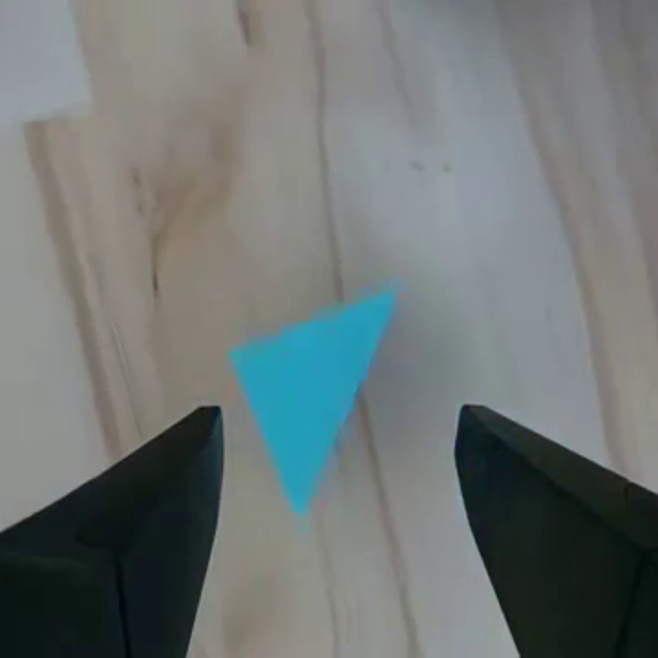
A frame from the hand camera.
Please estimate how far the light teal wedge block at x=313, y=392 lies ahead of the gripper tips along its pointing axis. Approximately 5.2 cm.
